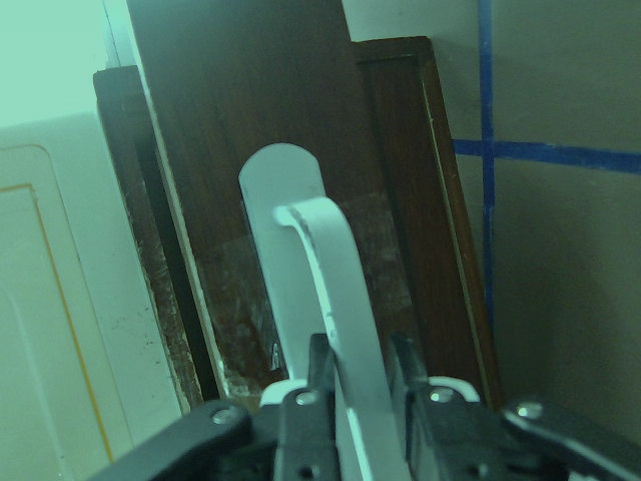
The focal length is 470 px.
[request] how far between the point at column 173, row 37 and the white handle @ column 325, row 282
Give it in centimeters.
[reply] 9.4 cm.
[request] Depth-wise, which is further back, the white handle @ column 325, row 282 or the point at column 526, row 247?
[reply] The point at column 526, row 247.
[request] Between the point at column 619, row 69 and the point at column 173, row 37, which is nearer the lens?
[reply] The point at column 173, row 37.
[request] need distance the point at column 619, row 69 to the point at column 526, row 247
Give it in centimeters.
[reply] 11.0 cm.
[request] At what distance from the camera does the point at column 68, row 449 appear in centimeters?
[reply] 23.5 cm.
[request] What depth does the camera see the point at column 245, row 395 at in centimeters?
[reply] 16.1 cm.
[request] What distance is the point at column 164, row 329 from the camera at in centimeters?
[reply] 24.7 cm.
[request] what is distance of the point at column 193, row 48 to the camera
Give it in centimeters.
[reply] 15.5 cm.
